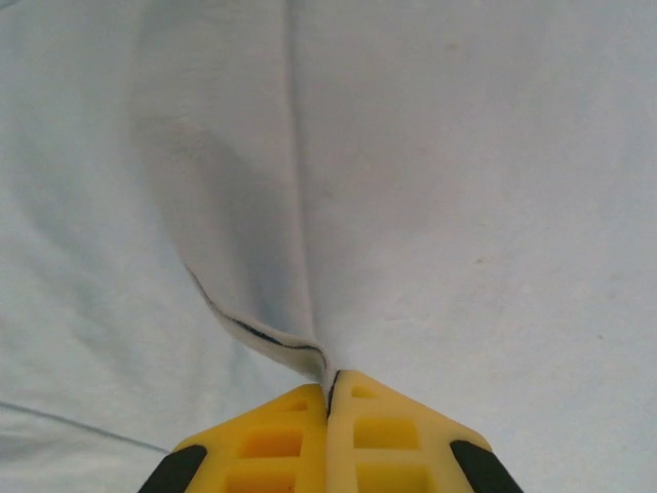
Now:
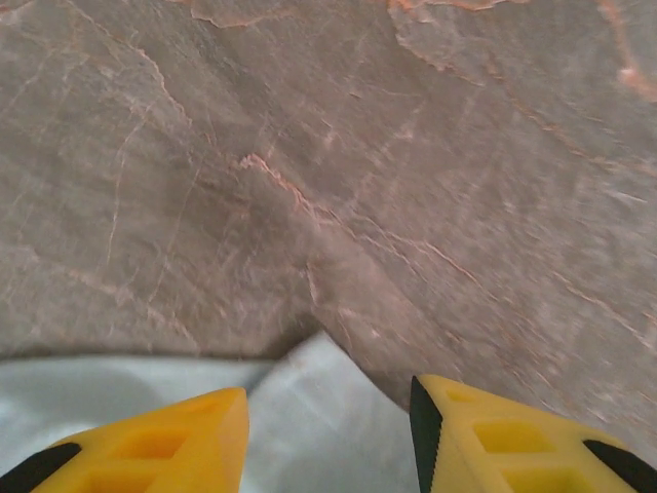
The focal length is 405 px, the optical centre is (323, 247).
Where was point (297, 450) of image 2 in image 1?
out of view
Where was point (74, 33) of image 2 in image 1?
out of view
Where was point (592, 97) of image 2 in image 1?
out of view
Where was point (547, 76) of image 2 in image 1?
out of view
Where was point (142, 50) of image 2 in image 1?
out of view
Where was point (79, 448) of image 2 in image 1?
on the gripper
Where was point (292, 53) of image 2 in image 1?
out of view
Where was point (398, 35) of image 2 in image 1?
out of view
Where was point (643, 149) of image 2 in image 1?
out of view
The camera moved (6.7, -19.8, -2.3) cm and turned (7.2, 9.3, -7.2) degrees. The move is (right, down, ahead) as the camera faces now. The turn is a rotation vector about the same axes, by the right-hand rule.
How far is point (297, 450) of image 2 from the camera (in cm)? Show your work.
Same point in image 1: out of view, so can't triangulate
Depth: about 14.7 cm
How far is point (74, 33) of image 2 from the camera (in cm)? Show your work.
Same point in image 1: out of view, so can't triangulate
Depth: about 10.4 cm
